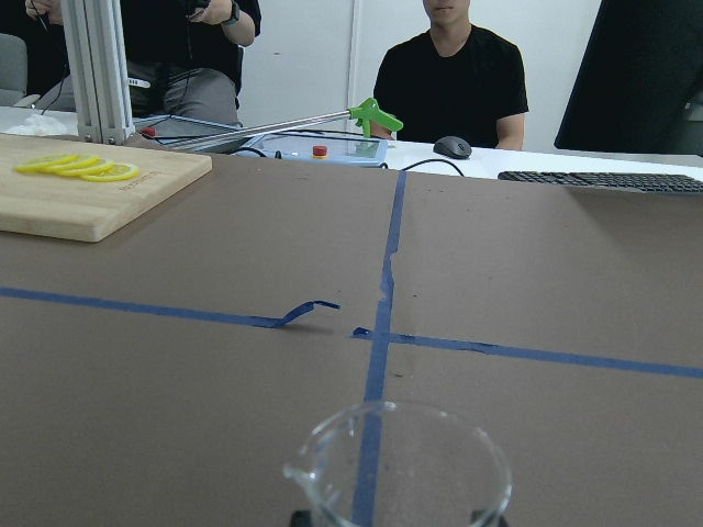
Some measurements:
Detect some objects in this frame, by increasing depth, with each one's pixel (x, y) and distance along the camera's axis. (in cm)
1. blue tape: [364, 497], 20.0 cm
2. wooden cutting board: [45, 205], 43.4 cm
3. yellow lemon slice: [34, 165], 50.7 cm
4. yellow lemon slice: [102, 165], 52.0 cm
5. yellow lemon slice: [82, 160], 52.2 cm
6. yellow lemon slice: [119, 171], 52.2 cm
7. black monitor: [638, 88], 67.5 cm
8. red button: [321, 150], 99.1 cm
9. black keyboard: [644, 182], 103.7 cm
10. green reacher grabber tool: [369, 111], 118.2 cm
11. black computer mouse: [453, 147], 121.0 cm

